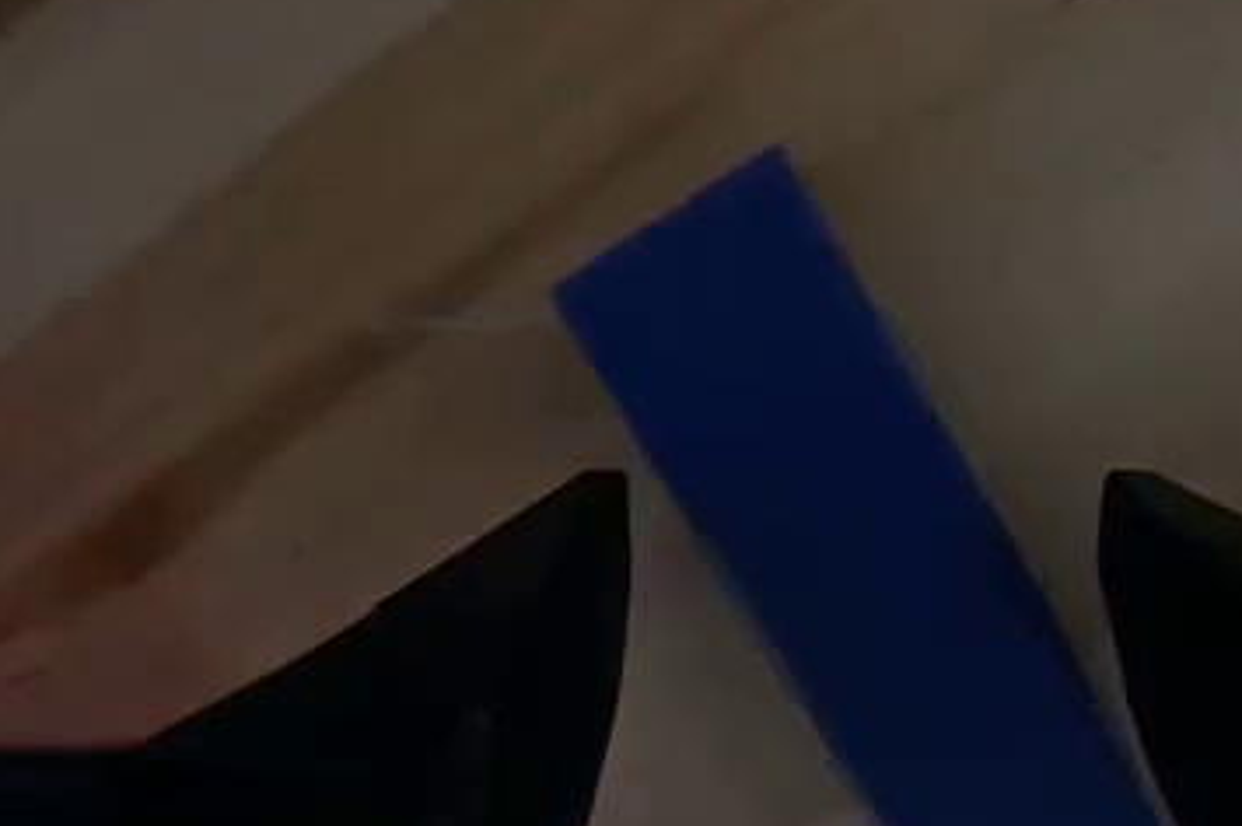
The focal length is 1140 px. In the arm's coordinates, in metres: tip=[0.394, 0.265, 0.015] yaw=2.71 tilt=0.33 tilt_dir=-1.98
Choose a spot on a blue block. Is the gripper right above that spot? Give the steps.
Blue block: pixel (718, 313)
Where the gripper would land: (875, 535)
Offset right in the image ~ -0.014 m
Offset up in the image ~ 0.021 m
Image right, in the arm's axes = (cos(yaw), sin(yaw)) = (cos(2.71), sin(2.71)) = (-0.908, 0.418)
Image up, in the arm's axes = (-sin(yaw), cos(yaw)) = (-0.418, -0.908)
Move = offset right * image right + offset up * image up = -0.014 * (-0.908, 0.418) + 0.021 * (-0.418, -0.908) = (0.004, -0.025) m
Goal = tip + move = (0.394, 0.265) + (0.004, -0.025) = (0.398, 0.240) m
Length of the move = sqrt(0.004**2 + (-0.025)**2) = 0.025 m
Lined up (within 0.02 m)? 0.025 >= 0.02, so no
